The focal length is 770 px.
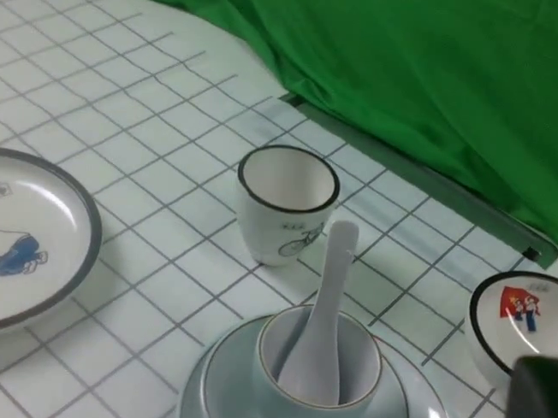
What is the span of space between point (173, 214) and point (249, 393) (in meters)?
0.20

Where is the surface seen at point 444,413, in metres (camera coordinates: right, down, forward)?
(0.109, 0.134, 0.510)

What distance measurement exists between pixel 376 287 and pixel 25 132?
33.2 cm

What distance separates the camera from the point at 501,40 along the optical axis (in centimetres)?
66.2

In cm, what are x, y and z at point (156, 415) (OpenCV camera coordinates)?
(-7.9, 13.3, 50.1)

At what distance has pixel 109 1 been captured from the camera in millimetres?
860

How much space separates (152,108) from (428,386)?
1.219 ft

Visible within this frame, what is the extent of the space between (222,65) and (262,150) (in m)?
0.24

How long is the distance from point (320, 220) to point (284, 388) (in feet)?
0.51

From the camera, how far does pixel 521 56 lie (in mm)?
656

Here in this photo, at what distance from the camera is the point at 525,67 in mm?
658

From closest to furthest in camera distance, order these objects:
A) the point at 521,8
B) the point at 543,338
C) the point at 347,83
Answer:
1. the point at 543,338
2. the point at 521,8
3. the point at 347,83

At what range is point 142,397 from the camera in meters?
0.51

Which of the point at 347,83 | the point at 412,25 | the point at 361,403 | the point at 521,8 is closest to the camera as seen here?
the point at 361,403

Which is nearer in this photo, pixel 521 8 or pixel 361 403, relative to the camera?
pixel 361 403

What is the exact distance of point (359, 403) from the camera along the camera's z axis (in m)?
0.42

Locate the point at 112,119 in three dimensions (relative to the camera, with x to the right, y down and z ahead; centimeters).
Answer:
(-15.2, -8.2, 71.2)

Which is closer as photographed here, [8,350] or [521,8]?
[8,350]

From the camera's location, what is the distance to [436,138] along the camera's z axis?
2.418 ft

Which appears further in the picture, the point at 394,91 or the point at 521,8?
the point at 394,91

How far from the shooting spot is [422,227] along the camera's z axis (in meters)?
0.68

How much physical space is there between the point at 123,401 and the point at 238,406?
0.253 feet

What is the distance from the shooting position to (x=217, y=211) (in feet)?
2.13
